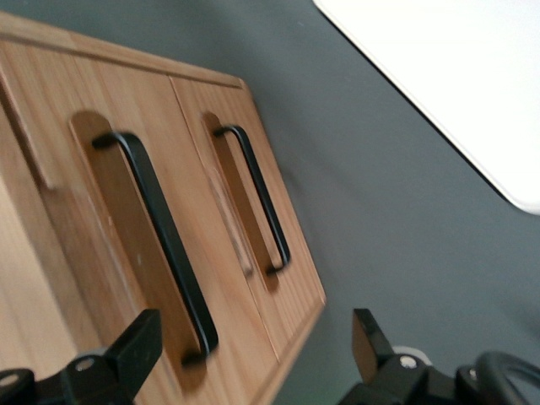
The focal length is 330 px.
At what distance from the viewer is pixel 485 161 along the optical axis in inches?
14.33

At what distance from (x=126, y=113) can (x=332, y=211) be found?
29.6 centimetres

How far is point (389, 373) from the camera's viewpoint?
0.090 metres

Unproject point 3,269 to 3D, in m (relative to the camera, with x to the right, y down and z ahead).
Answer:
(-0.144, 0.036, 0.172)

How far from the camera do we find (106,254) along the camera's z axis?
8.04 inches

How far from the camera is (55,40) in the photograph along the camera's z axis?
8.43 inches

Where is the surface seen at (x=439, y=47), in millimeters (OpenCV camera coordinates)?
(183, -172, 356)

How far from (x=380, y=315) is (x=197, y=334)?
0.325 m

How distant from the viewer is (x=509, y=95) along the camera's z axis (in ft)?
1.116

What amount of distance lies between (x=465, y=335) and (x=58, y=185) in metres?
0.472

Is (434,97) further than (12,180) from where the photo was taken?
Yes

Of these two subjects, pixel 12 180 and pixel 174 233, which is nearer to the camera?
pixel 12 180

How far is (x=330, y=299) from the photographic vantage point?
0.489 meters

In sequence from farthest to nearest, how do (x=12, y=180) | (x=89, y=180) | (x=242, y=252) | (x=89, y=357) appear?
(x=242, y=252), (x=89, y=180), (x=12, y=180), (x=89, y=357)

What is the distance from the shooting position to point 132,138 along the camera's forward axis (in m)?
0.207

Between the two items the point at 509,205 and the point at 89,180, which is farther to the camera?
the point at 509,205

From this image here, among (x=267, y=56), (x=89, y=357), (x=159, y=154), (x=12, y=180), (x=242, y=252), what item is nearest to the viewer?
(x=89, y=357)

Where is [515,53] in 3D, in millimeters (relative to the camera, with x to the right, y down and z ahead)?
(247, -153, 330)

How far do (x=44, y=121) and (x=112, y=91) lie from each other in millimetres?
65

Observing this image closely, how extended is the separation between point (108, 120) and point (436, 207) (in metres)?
0.367

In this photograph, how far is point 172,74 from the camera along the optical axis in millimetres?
318

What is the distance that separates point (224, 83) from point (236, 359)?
313 mm

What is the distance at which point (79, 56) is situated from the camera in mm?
231
